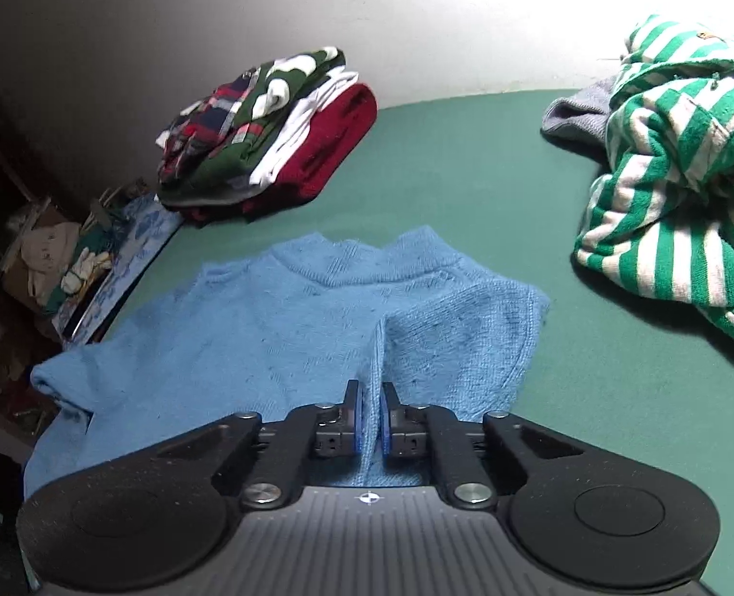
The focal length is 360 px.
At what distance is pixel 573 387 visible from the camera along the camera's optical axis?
140 mm

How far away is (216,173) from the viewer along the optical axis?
320mm

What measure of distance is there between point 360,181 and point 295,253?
0.105 m

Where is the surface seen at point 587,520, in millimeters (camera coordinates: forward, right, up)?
(44, 38, -38)

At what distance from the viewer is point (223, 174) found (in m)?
0.319

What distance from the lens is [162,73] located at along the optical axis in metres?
0.511

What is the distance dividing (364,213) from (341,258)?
2.32 inches

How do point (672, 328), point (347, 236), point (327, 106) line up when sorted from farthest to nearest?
point (327, 106), point (347, 236), point (672, 328)

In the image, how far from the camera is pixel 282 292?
252 millimetres

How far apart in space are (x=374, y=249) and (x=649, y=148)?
0.184 metres

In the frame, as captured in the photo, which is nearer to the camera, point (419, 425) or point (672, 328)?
point (419, 425)

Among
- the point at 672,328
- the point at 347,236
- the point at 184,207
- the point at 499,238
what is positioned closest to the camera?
the point at 672,328

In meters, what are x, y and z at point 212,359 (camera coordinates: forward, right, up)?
(0.250, -0.116, -0.046)

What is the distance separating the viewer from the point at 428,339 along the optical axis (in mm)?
142

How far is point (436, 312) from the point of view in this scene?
14.4cm

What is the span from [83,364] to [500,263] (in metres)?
0.376

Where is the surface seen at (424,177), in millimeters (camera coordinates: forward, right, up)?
(285, 48, 100)

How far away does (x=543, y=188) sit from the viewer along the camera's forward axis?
0.221m

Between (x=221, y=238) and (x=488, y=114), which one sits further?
(x=221, y=238)

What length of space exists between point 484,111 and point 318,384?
307mm

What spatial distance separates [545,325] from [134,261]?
0.635 m

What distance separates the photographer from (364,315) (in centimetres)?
20.9

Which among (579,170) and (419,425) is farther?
(579,170)
